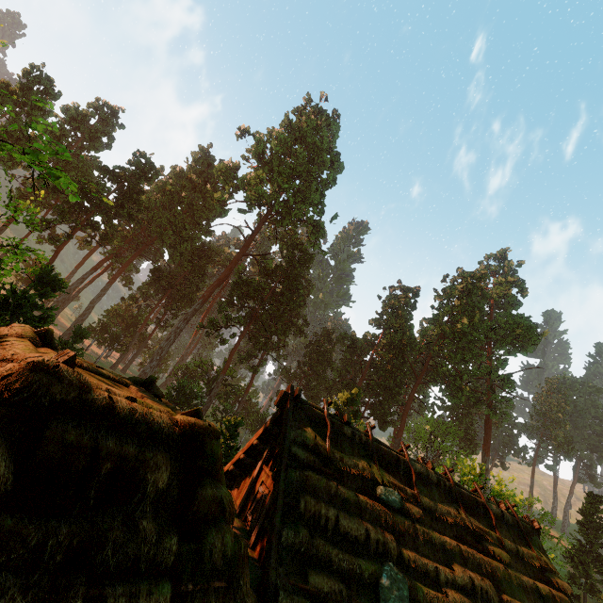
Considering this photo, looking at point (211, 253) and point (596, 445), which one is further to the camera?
point (596, 445)

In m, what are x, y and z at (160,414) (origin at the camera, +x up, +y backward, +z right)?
(-1.78, -4.76, -2.22)

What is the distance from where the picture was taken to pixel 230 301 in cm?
4394

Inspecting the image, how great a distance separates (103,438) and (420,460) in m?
11.6

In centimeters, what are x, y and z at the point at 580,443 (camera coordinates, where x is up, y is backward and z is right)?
(-3107, -6606, 6121)

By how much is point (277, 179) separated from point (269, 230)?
13.0m

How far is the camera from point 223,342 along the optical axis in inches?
1474

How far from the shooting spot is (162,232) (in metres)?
42.5

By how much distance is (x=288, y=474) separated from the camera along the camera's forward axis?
7957 mm

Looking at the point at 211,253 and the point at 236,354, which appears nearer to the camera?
the point at 211,253

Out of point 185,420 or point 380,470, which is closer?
point 185,420

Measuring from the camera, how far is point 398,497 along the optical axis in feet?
30.4

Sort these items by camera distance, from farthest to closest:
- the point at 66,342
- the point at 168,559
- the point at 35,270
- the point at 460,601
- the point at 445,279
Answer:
the point at 445,279 > the point at 66,342 > the point at 35,270 > the point at 460,601 > the point at 168,559

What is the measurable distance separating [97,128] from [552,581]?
62488 millimetres

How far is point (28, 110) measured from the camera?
113ft

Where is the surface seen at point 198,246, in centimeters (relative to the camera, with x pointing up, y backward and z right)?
(921, -5038, -1724)

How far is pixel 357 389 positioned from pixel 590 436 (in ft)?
259

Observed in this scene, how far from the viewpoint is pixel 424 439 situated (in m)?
48.2

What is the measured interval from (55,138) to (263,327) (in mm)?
36961

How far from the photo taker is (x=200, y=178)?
155ft

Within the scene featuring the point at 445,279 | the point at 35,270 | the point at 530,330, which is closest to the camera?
the point at 35,270

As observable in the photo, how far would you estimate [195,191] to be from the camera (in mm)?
48312

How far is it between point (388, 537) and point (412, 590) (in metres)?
1.09
